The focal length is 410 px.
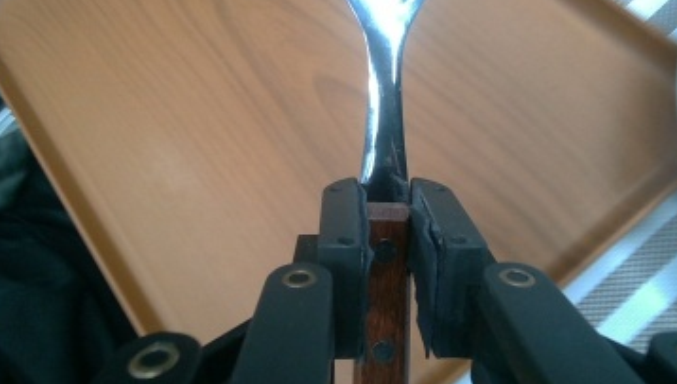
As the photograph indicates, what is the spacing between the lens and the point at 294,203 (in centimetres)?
20.8

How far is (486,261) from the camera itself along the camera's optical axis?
7.6 centimetres

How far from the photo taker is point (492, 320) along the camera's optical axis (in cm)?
6.4

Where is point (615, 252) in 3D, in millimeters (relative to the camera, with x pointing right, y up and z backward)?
(118, -26, -171)

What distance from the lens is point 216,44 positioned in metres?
0.239

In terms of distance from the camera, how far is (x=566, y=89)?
187mm

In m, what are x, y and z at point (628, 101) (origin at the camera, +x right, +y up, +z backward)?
(0.130, 0.041, -0.179)

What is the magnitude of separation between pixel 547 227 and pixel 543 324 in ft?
0.444

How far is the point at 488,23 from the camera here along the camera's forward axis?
0.663 ft

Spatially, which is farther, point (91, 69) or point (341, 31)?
point (91, 69)

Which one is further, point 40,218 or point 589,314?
point 40,218

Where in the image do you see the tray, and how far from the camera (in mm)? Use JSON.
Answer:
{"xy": [184, 122], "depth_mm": 233}

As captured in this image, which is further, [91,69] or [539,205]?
[91,69]

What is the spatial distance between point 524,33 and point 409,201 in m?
0.143

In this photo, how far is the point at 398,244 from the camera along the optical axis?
94mm

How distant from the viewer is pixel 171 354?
0.057 m

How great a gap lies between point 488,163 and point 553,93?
45mm

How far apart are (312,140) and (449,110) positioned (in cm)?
7.0
